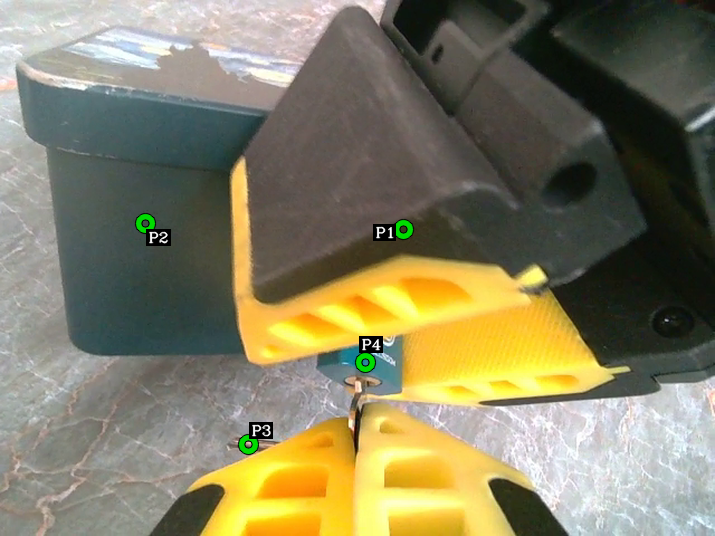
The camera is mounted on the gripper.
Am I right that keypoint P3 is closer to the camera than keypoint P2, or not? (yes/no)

no

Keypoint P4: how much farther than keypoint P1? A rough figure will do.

5 cm

